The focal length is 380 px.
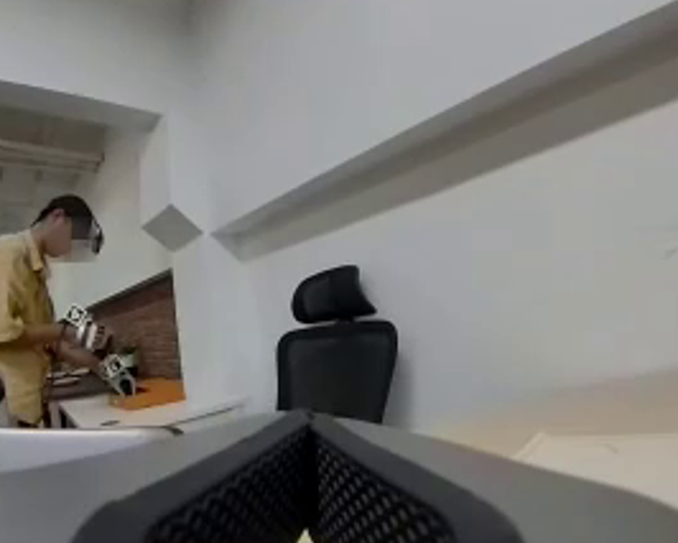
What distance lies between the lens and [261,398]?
1.654 metres

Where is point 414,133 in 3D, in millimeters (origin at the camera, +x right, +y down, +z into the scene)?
(216, -383, 1038)

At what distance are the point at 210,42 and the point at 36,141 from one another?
279.9 centimetres

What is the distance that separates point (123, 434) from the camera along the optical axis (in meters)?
0.137

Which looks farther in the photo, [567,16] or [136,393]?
[136,393]

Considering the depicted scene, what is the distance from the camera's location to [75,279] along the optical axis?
4181mm

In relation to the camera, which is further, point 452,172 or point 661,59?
point 452,172

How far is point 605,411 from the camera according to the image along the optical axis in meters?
0.669

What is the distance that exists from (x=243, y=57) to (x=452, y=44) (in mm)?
1065

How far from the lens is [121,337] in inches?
128.55

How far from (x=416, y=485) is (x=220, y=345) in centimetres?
175.5

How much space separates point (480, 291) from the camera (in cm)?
104.6

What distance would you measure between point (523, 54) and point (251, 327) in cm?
153.3

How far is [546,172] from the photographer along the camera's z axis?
90.1 centimetres

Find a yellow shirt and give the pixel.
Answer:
(21, 312)

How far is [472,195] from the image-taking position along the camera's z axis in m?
1.045

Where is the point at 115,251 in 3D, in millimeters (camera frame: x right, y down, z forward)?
(-1921, -138, 3054)

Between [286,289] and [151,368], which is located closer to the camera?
[286,289]
